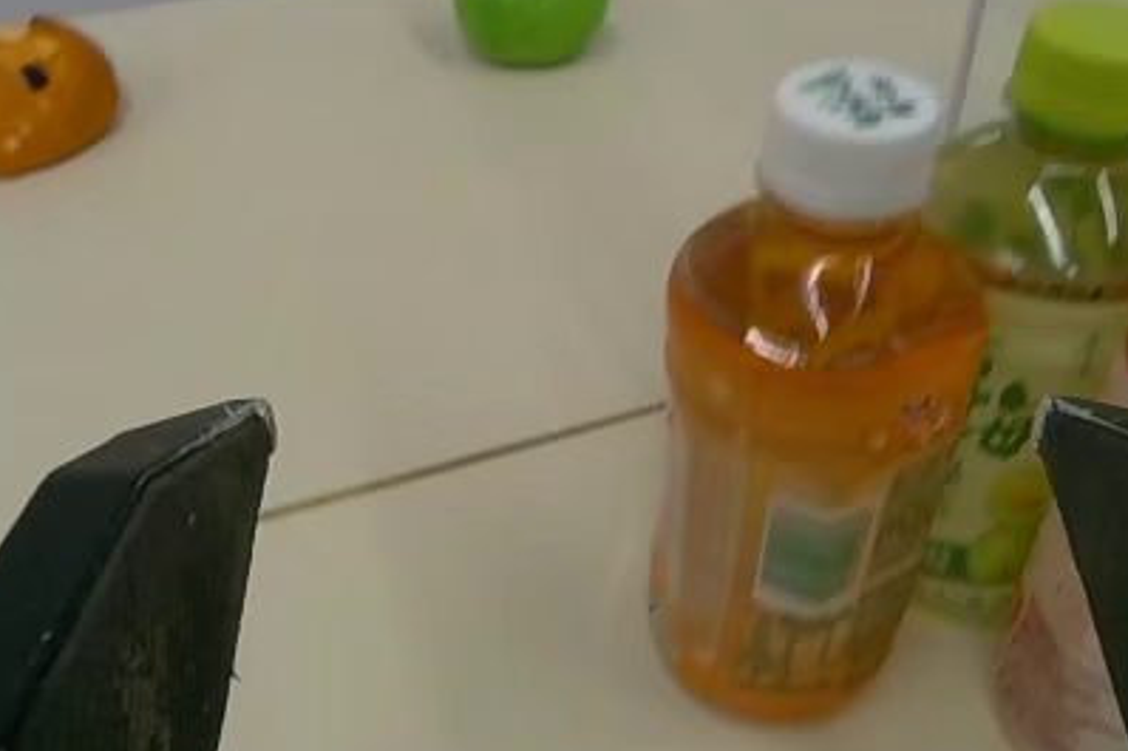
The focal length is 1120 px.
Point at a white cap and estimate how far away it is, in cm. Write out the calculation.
Location: (851, 143)
Edges: (769, 124), (933, 159)
Size in pixels = √((933 - 769)² + (159 - 124)²) = 168 px
Real size ≈ 2.8 cm
Depth = focal length · real size / size in pixels = 1120 · 2.8 / 168 = 18.7 cm
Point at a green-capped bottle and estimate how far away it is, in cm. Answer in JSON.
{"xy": [1072, 219], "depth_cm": 22.0}
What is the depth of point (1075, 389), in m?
0.23
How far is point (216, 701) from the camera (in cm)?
8.5
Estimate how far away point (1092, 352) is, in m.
0.23
